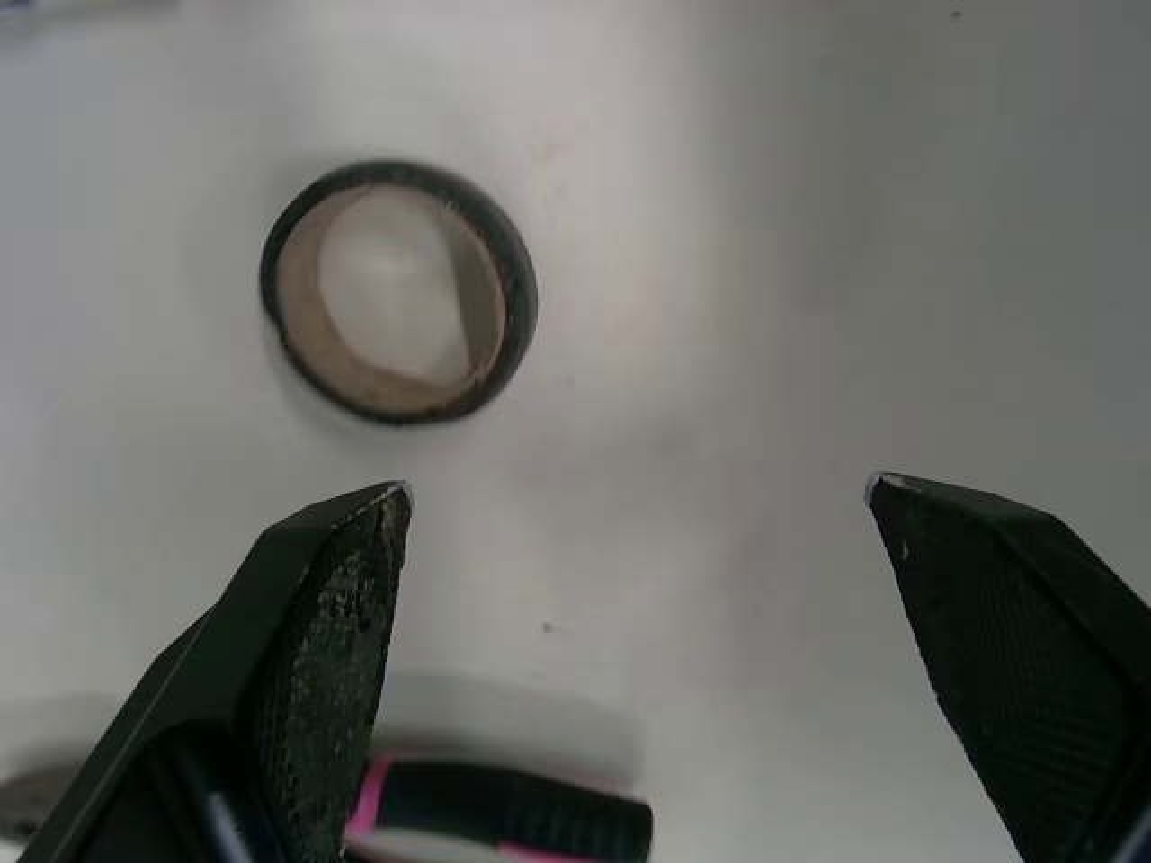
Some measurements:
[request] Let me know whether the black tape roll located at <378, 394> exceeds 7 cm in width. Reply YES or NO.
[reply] NO
